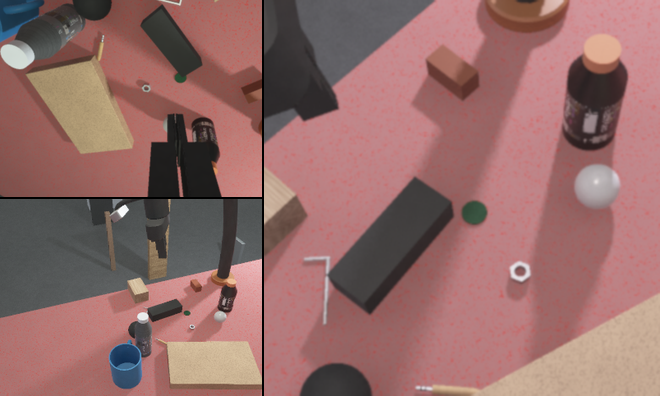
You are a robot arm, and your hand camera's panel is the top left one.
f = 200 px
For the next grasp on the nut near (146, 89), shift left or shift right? left
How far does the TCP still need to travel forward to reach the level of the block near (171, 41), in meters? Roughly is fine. 0.20 m
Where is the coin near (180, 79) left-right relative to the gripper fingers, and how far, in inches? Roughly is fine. 1 in right
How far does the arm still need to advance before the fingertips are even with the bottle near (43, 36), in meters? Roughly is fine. 0.12 m
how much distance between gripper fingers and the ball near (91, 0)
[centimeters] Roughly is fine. 22 cm
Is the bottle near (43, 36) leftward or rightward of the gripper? left
